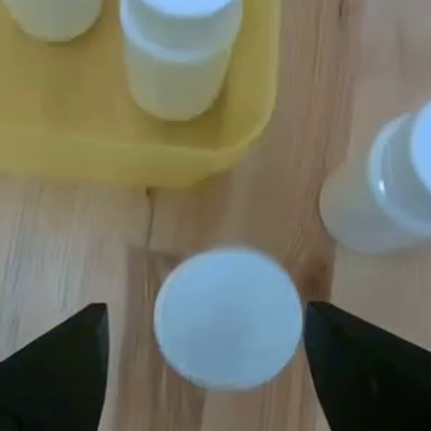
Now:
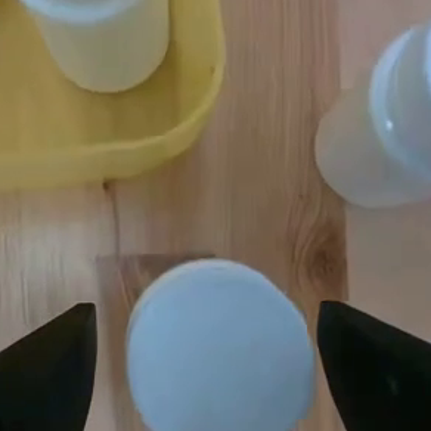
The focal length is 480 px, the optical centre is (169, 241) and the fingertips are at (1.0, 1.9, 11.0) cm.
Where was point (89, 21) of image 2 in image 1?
[167, 60]
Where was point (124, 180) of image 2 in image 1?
[164, 191]
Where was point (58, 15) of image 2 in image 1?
[146, 48]
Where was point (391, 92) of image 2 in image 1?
[385, 159]
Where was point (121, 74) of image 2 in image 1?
[179, 107]
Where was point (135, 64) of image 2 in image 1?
[190, 101]
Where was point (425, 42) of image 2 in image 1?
[413, 124]
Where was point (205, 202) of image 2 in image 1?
[226, 222]
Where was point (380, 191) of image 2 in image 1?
[367, 235]
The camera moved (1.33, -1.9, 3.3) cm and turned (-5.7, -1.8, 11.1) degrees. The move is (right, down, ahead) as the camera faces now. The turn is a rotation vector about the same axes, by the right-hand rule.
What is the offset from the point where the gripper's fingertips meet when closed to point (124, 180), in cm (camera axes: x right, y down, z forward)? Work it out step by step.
Match in image 1: (164, 191)
Lens distortion: small
Corrected for the turn = (164, 191) rotated by (5.7, 1.8, -11.1) degrees = (165, 143)
Shift in x = 165 - 124 = 41 px
Pixels from centre = 165 - 169 = -4 px
Depth = (focal length * move right - pixels from centre * move ahead) / shift = (480 * 1.33 - (-4) * 3.3) / 41 = (638.4 - (-13.2)) / 41 = 651.6 / 41 = 15.9 cm
Right of the camera = (x - centre x) * depth / focal length = (124 - 169) * 15.9 / 480 = -1.5 cm
Down from the camera = (y - centre y) * depth / focal length = (180 - 241) * 15.9 / 480 = -2.0 cm
From the fingertips = (right, down, depth) - fingertips = (-1.5, -2.0, 15.9) - (1.0, 1.9, 11.0) = (-2.5, -3.9, 4.9) cm
Would the fingertips close on that exact spot? no
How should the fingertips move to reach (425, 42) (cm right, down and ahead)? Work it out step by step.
Match in image 1: (413, 124)
Lens distortion: small
Corrected for the turn = (413, 124) rotated by (5.7, 1.8, -11.1) degrees = (408, 21)
Shift in y = 21 - 42 = -21 px
Pixels from centre = 21 - 241 = -220 px
Depth = (focal length * move down - pixels from centre * move ahead) / shift = (480 * (-1.9) - (-220) * 3.3) / (-21) = (-912 - (-726)) / (-21) = -186 / (-21) = 8.9 cm
Right of the camera = (x - centre x) * depth / focal length = (425 - 169) * 8.9 / 480 = 4.7 cm
Down from the camera = (y - centre y) * depth / focal length = (42 - 241) * 8.9 / 480 = -3.7 cm
From the fingertips = (right, down, depth) - fingertips = (4.7, -3.7, 8.9) - (1.0, 1.9, 11.0) = (3.7, -5.6, -2.1) cm
Would the fingertips close on that exact spot? no
